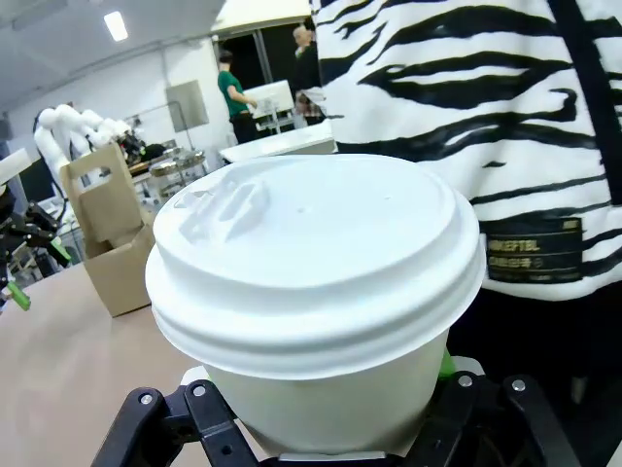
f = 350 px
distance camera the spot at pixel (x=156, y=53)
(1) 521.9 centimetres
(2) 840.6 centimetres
(1)
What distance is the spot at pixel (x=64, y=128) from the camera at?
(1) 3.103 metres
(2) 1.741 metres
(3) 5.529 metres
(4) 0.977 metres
(2)
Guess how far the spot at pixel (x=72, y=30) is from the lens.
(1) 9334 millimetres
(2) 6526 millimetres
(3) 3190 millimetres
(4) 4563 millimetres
(3)
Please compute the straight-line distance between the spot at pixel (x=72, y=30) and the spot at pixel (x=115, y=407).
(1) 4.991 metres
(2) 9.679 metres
(1)
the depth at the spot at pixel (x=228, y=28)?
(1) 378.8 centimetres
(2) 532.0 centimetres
(2)
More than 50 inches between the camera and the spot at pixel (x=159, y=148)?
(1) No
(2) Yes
(2)
